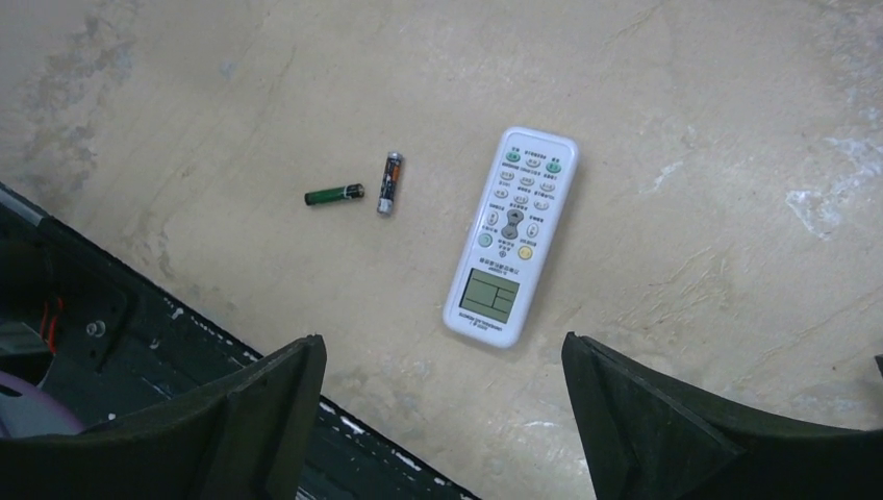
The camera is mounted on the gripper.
How is the white remote control positioned relative to the gripper's fingertips? Answer with x, y, z in cm, where the camera axes are x right, y down, z forward.

(5.2, -8.3, 12.1)

